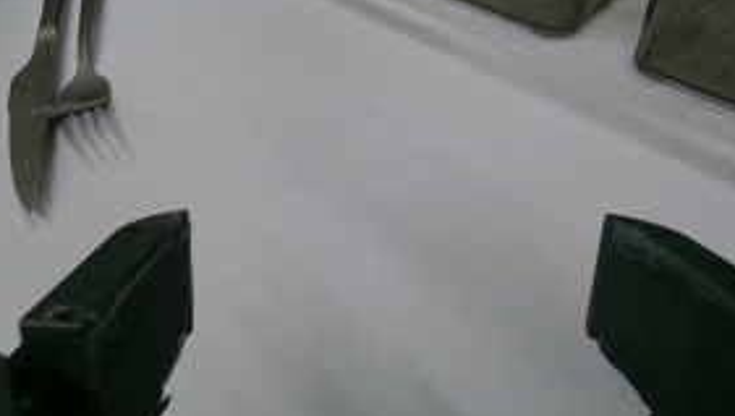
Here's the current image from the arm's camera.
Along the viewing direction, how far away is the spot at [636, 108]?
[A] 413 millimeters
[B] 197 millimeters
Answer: B
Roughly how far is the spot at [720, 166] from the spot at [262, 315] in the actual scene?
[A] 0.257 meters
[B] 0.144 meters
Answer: B
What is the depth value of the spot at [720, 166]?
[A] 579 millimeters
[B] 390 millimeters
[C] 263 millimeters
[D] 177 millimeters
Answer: D
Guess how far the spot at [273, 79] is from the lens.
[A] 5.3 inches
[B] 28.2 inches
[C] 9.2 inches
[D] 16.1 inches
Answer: C
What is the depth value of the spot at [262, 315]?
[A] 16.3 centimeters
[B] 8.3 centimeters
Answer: A
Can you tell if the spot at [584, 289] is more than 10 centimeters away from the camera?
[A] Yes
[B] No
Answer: A
